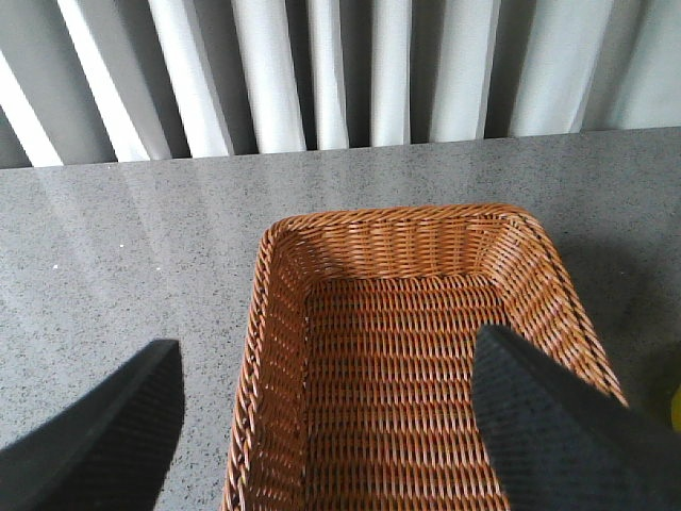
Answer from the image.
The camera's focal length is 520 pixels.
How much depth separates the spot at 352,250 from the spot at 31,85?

about 12.5 centimetres

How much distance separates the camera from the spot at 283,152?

about 68.1 centimetres

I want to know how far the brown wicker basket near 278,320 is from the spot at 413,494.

about 15.5 centimetres

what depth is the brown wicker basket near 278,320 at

about 41.0 centimetres

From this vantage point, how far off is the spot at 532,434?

about 8.6 centimetres

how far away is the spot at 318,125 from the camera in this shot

about 66.3 centimetres

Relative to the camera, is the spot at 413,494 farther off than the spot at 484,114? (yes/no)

no

